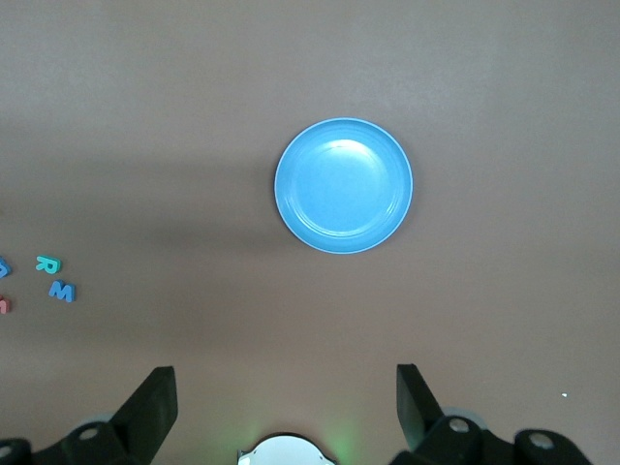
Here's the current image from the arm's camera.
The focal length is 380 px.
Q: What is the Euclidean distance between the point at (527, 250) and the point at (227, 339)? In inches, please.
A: 20.1 in
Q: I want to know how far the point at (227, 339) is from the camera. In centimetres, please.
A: 64.3 cm
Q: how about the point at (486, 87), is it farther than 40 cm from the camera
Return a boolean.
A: True
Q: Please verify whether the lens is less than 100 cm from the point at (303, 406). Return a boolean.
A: True
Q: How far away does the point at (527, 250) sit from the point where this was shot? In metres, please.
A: 0.579 m
